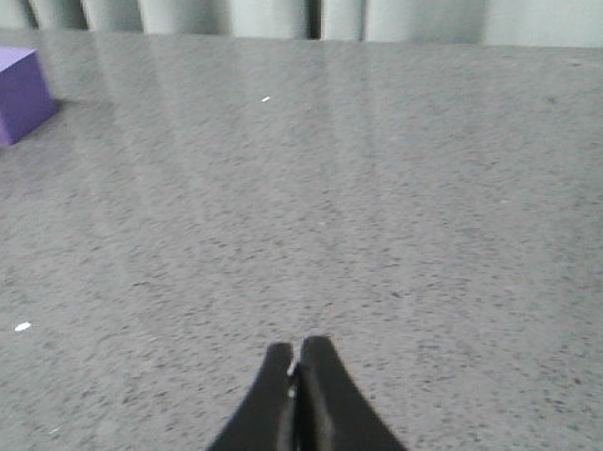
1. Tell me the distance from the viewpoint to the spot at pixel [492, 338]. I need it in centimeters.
31.9 cm.
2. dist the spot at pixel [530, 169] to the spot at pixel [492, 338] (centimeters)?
16.3 cm.
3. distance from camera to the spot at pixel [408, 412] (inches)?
11.4 in.
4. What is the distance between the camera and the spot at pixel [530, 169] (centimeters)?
43.4 cm.
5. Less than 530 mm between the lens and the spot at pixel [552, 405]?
Yes.
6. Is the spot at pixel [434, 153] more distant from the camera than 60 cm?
No.
